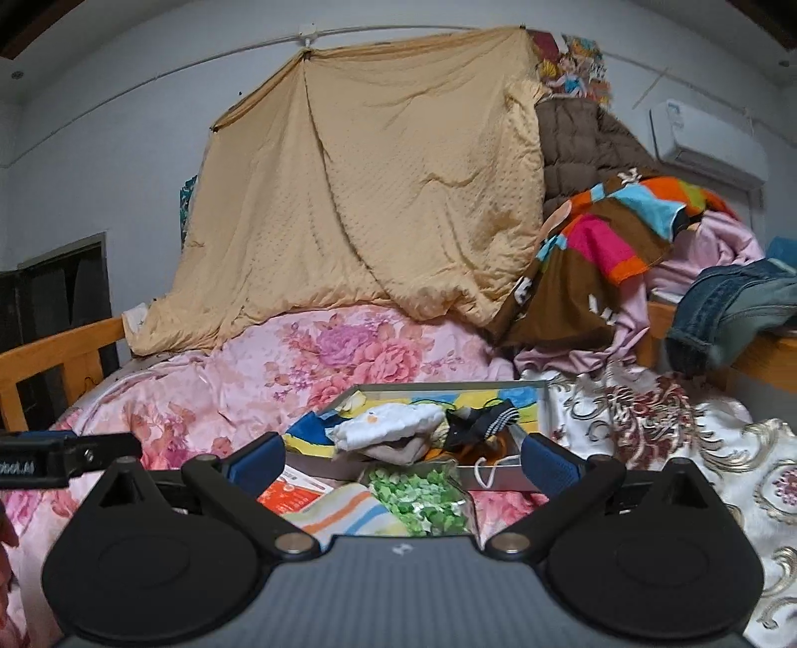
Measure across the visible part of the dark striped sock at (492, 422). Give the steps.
Real size ≈ 8.0 cm
Edge pixels: (447, 432), (518, 418)
Apparent size = sqrt((518 - 447)^2 + (432 - 418)^2) = 72 px
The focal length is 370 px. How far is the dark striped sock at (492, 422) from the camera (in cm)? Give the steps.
Depth = focal length * real size / apparent size = 370 * 8.0 / 72 = 41.1 cm
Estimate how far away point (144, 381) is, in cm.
55.4
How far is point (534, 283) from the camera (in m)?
0.712
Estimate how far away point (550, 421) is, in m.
0.478
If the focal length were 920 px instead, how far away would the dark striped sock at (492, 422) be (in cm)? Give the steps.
Depth = focal length * real size / apparent size = 920 * 8.0 / 72 = 102.2 cm
